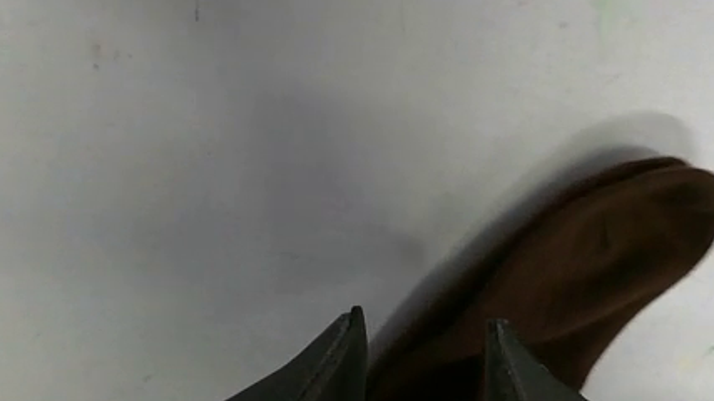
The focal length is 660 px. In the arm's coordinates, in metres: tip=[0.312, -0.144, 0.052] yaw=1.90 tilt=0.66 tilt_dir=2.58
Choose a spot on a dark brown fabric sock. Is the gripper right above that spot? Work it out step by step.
Dark brown fabric sock: pixel (627, 231)
Spot straight below the gripper: (357, 259)
Error right in the image ≈ 0.091 m
Error up in the image ≈ -0.009 m (measured in the arm's xy plane; from this camera angle, the point appears above the landing spot)
Image right, in the arm's axes = (cos(yaw), sin(yaw)) = (cos(1.90), sin(1.90)) = (-0.323, 0.946)
Image up, in the arm's axes = (-sin(yaw), cos(yaw)) = (-0.946, -0.323)
Move = error right * image right + error up * image up = 0.091 * (-0.323, 0.946) + (-0.009) * (-0.946, -0.323) = (-0.021, 0.089) m
Goal = tip + move = (0.312, -0.144) + (-0.021, 0.089) = (0.291, -0.055) m
Distance to move = sqrt((-0.021)^2 + 0.089^2) = 0.091 m
Lined up (within 0.02 m)? 0.091 >= 0.02, so no
